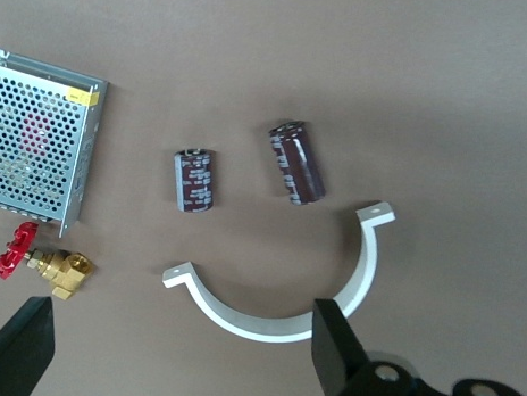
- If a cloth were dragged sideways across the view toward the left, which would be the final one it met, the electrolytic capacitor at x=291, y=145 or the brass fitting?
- The brass fitting.
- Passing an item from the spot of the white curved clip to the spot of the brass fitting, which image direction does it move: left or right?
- Left.
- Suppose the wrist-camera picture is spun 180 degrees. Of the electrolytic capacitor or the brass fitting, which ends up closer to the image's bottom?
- The electrolytic capacitor.
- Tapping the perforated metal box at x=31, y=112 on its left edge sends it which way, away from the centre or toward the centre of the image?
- Toward the centre.
